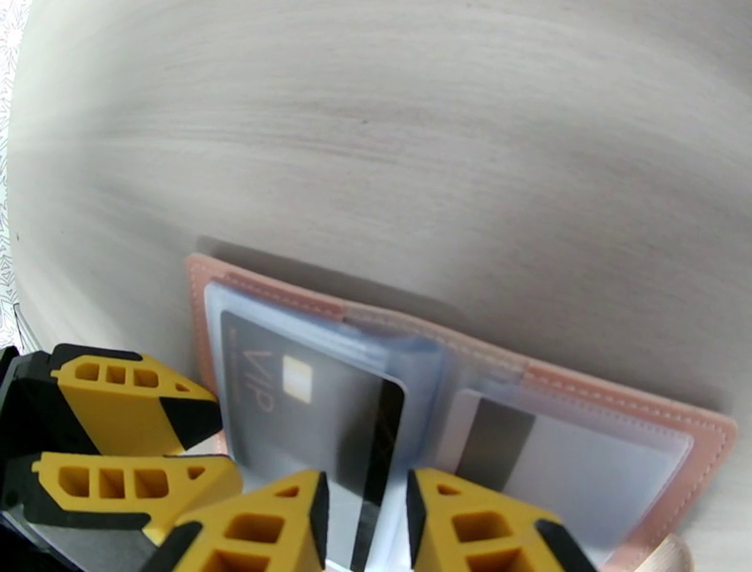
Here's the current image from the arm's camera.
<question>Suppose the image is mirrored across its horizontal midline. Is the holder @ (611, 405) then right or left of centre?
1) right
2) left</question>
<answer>1) right</answer>
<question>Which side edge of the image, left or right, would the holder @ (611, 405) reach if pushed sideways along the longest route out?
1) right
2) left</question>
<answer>2) left</answer>
